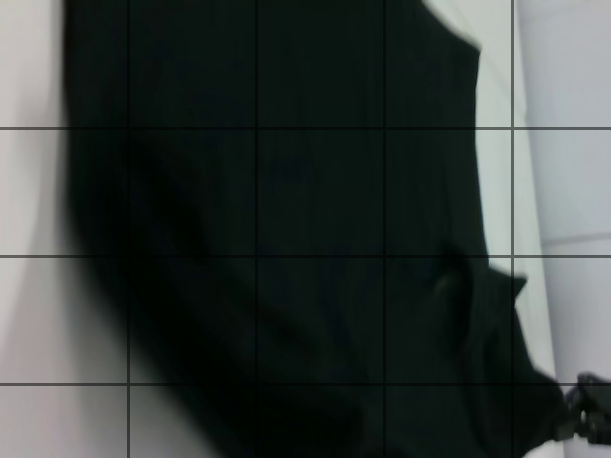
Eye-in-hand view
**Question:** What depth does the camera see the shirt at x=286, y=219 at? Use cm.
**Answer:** 28.0

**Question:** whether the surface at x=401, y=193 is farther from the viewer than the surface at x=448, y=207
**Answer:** Nope.

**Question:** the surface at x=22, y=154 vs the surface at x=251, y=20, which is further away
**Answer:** surface at x=251, y=20

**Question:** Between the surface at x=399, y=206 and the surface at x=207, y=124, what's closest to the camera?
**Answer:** surface at x=207, y=124

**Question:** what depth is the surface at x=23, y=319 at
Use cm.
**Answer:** 16.1

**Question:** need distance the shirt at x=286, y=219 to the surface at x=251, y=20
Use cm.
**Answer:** 9.6

